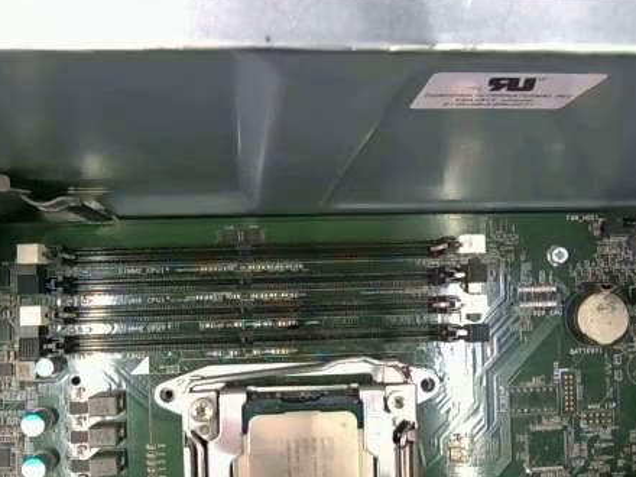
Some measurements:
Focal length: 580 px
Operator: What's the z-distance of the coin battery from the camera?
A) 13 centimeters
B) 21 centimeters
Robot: B
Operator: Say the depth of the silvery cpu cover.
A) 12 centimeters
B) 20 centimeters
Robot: B
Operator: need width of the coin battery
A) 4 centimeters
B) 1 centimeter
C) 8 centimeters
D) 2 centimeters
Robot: D
